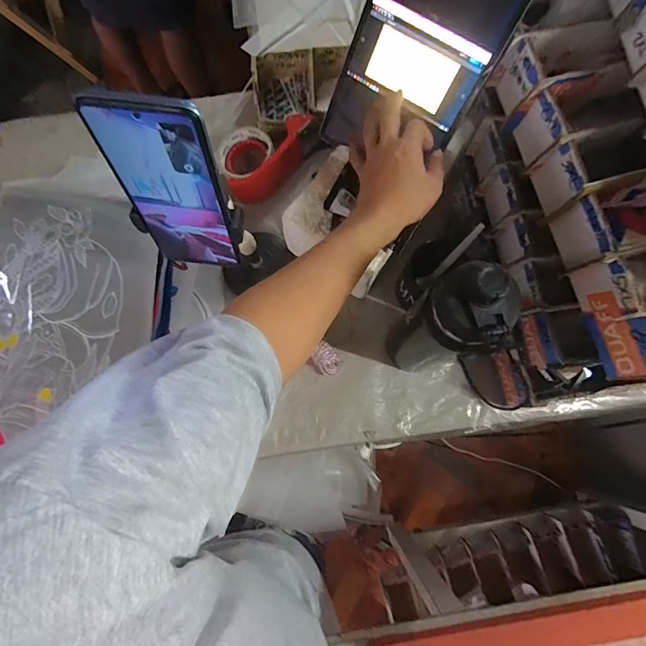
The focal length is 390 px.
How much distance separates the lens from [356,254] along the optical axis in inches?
15.02

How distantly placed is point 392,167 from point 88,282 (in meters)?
0.394

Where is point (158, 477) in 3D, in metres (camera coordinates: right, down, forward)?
(-0.082, 0.077, 0.194)

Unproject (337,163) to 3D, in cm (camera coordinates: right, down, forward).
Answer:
(1.9, -21.0, 51.4)

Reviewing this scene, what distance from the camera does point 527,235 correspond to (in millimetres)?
451

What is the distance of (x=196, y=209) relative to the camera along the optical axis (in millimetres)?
302

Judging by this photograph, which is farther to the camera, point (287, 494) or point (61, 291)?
point (287, 494)

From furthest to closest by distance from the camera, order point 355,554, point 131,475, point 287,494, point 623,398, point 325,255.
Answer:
point 355,554 > point 287,494 > point 623,398 > point 325,255 > point 131,475

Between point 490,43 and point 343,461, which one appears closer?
point 490,43

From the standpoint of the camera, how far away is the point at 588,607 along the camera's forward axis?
39.9cm

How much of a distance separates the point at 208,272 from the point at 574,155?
47.6 cm

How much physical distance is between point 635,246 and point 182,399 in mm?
409

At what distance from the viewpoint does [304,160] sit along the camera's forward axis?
63.5 cm

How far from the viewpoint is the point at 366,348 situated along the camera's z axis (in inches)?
22.72

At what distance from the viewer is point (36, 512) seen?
0.454 ft

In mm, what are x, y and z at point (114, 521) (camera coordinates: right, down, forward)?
(-86, 81, 160)

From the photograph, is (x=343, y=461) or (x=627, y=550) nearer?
(x=343, y=461)

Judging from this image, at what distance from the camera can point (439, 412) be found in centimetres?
55.7

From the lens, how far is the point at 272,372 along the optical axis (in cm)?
31.6

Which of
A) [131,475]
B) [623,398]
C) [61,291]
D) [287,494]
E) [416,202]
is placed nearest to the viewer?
[131,475]

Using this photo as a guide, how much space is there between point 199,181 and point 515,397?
0.478m

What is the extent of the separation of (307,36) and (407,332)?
57.4 centimetres

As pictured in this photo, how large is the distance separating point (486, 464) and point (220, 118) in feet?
3.884
